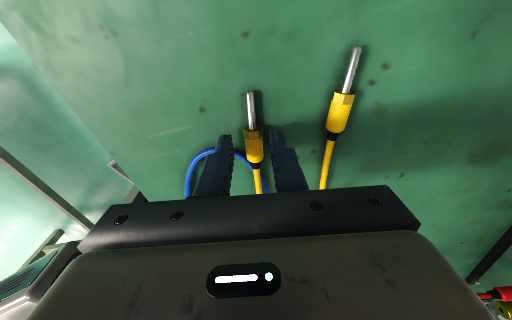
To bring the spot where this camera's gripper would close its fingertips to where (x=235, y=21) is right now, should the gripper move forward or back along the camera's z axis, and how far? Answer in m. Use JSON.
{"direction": "back", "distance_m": 0.037}

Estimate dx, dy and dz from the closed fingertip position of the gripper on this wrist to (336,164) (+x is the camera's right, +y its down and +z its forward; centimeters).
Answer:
(8.4, 1.8, 3.3)

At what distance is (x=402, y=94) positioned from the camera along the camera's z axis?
156 millimetres

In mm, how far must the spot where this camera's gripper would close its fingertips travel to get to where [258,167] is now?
28

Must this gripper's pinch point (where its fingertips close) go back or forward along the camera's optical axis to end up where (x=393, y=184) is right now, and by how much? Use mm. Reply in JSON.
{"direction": "forward", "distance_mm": 51}

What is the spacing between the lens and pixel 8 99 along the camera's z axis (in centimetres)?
94.6

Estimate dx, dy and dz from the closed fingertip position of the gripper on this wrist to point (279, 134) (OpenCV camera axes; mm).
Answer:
(21, -6, -14)

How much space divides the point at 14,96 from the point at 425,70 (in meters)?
1.51

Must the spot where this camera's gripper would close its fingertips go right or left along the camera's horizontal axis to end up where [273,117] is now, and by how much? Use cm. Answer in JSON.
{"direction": "right", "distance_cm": 1.8}

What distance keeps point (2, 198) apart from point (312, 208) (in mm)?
2154

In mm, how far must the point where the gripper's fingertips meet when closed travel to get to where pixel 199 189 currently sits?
72

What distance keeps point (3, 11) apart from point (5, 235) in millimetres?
2446

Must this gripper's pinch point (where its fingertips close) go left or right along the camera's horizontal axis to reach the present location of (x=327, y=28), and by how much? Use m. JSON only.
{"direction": "right", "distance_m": 0.051}

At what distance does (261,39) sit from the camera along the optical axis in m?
0.13

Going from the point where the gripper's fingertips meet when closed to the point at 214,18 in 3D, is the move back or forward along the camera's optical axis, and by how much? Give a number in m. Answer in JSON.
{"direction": "back", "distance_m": 0.038}

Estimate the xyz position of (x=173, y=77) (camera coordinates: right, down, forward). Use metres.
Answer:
(-0.061, -0.061, 0.146)

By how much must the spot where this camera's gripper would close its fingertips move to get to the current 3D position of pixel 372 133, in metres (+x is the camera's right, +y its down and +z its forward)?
(0.108, -0.010, 0.013)

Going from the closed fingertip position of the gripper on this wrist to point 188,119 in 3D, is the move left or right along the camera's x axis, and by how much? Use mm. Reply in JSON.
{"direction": "left", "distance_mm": 53}

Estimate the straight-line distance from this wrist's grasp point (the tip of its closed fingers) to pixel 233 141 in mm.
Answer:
23

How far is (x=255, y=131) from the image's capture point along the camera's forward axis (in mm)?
158
